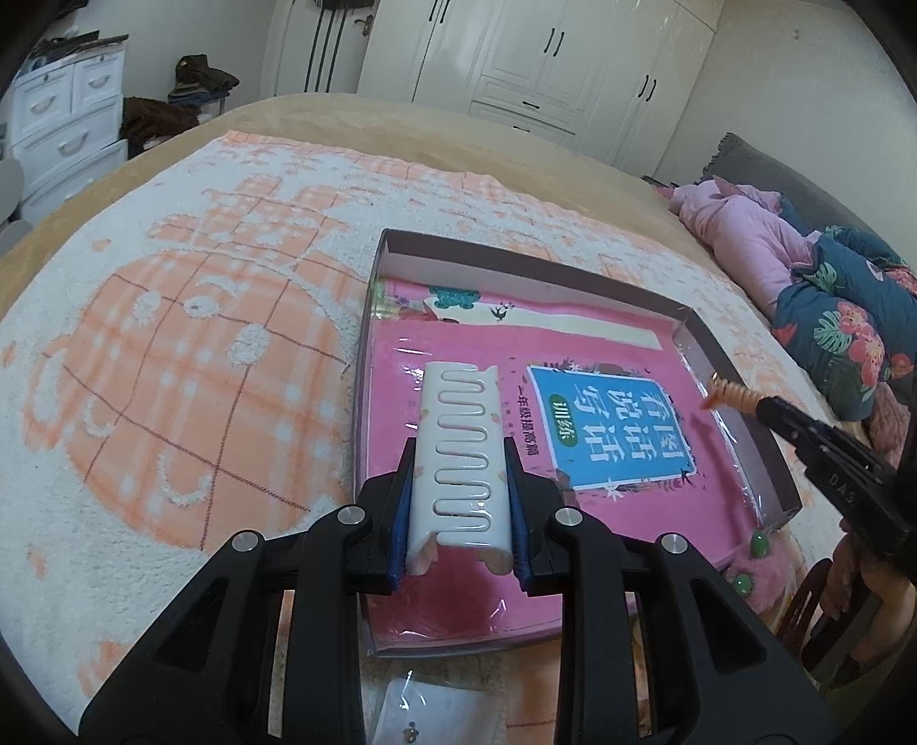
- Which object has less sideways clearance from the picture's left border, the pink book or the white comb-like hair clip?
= the white comb-like hair clip
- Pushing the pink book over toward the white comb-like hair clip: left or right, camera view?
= left
